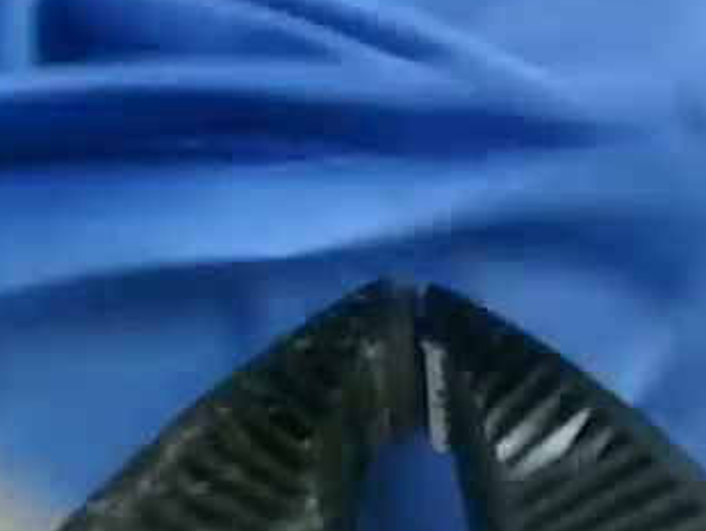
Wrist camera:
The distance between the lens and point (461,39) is 13.1 centimetres.
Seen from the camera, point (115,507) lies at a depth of 9.7 centimetres.
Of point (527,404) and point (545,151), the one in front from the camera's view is point (527,404).
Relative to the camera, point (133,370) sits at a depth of 13.9 centimetres.
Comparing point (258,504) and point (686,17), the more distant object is point (686,17).
